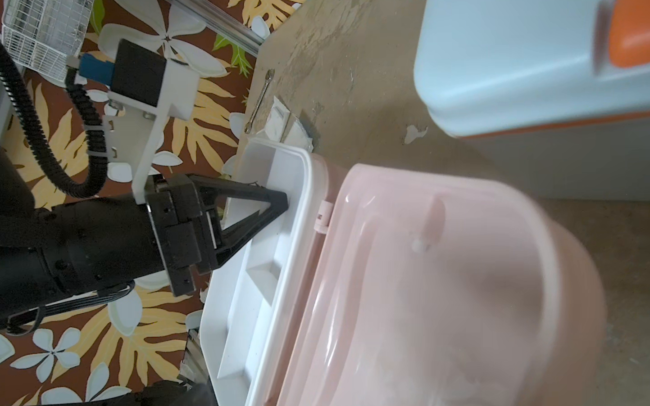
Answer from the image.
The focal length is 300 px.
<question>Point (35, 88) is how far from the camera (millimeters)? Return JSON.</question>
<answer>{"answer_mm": 638}</answer>
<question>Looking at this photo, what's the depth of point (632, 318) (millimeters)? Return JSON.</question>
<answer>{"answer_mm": 162}</answer>
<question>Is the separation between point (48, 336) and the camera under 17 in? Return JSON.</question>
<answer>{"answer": false}</answer>
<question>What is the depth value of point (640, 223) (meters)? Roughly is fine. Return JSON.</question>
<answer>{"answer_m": 0.17}</answer>
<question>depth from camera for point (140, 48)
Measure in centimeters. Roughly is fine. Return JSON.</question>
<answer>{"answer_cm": 20}</answer>
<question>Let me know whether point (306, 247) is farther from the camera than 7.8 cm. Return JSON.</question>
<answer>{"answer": true}</answer>
